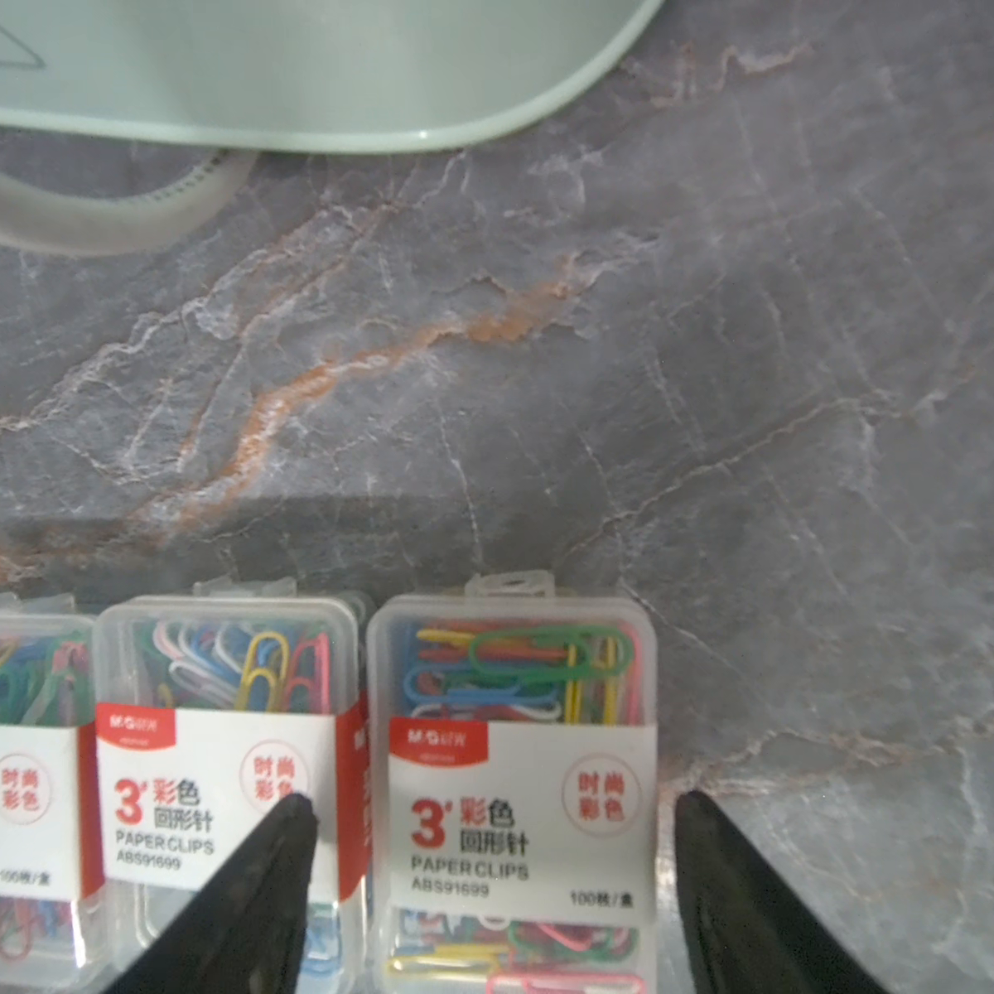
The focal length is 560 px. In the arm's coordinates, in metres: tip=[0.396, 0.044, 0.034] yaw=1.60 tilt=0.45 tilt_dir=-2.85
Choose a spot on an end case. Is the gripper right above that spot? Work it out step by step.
End case: at (513, 687)
Going straight down, the gripper lands at: (498, 812)
Error right in the image ≈ 0.002 m
Error up in the image ≈ 0.019 m
Image right, in the arm's axes = (cos(yaw), sin(yaw)) = (cos(1.60), sin(1.60)) = (-0.029, 1.000)
Image up, in the arm's axes = (-sin(yaw), cos(yaw)) = (-1.000, -0.029)
Move = error right × image right + error up × image up = 0.002 × (-0.029, 1.000) + 0.019 × (-1.000, -0.029) = (-0.019, 0.001) m
Target = tip + move = (0.396, 0.044) + (-0.019, 0.001) = (0.377, 0.045) m
Distance to move = √((-0.019)² + 0.001²) = 0.019 m
Lined up (within 0.02 m)? 0.019 < 0.02, so yes
